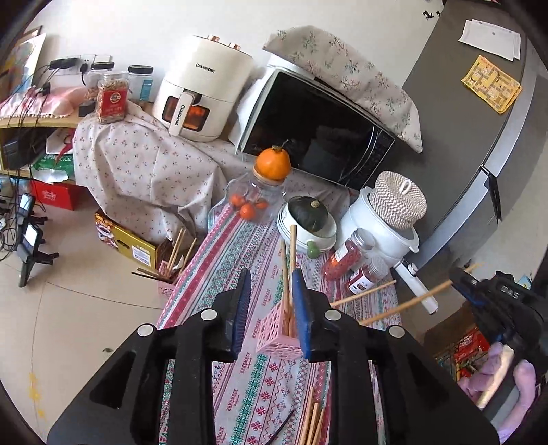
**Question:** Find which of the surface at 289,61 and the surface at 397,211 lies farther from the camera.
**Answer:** surface at 397,211

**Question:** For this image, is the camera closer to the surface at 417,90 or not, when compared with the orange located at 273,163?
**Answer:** No

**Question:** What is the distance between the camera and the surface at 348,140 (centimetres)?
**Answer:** 59.0

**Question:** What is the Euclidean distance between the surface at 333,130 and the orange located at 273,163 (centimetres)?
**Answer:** 23.7

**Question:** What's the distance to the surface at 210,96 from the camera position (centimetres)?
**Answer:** 48.3

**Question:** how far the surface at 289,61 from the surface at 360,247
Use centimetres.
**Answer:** 45.3

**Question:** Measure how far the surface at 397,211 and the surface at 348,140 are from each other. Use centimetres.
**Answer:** 27.9

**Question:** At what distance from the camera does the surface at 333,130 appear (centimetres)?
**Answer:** 55.9

